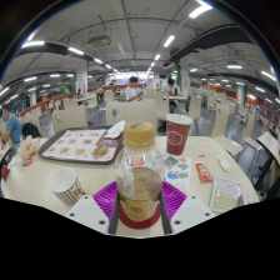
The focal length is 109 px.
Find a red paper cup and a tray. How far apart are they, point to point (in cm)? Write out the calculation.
Red paper cup: pixel (179, 133), depth ≈ 32.0 cm
Tray: pixel (80, 145), depth ≈ 40.0 cm
Offset in the image plane ≈ 36.8 cm
Depth offset = 40.0 - 32.0 = 8.0 cm
Total distance = √(offset in the image plane² + depth offset²) = √(36.8² + 8.0²) = 37.7 cm
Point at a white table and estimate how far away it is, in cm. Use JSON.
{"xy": [88, 175], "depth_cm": 27.3}
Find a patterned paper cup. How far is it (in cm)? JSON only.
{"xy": [66, 189], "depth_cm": 15.8}
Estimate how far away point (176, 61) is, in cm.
515.9
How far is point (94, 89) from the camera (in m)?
5.88
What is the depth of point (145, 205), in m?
0.11
